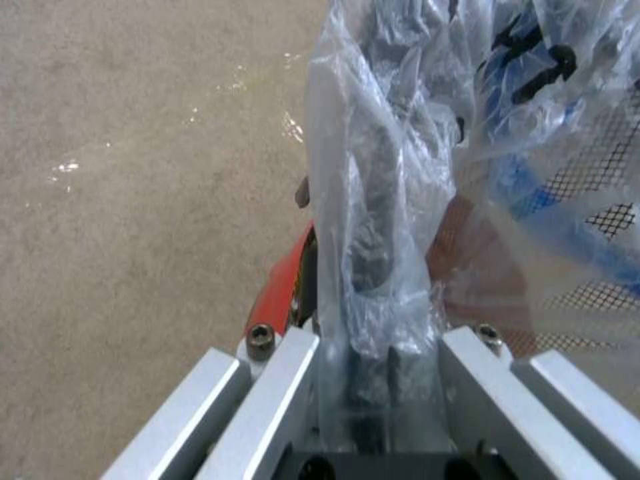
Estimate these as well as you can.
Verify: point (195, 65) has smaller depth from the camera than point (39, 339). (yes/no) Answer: No
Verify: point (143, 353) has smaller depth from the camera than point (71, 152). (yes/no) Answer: Yes
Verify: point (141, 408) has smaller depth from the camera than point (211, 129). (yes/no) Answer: Yes
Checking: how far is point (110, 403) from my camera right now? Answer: Looking through the camera, point (110, 403) is about 353 mm away.
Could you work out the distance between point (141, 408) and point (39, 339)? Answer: Taking depth into account, point (141, 408) and point (39, 339) are 121 mm apart.
